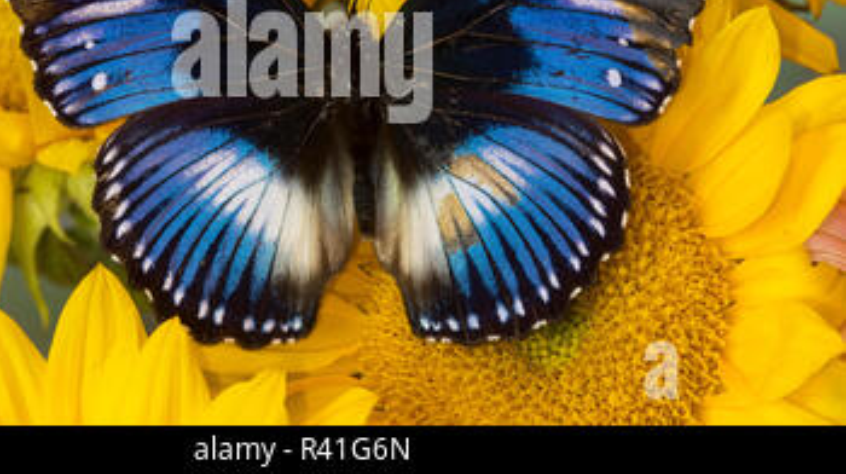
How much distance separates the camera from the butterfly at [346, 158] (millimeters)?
303 millimeters
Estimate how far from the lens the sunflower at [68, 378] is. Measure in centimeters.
31.1 centimeters
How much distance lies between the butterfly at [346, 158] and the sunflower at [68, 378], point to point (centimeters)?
4.4 centimeters
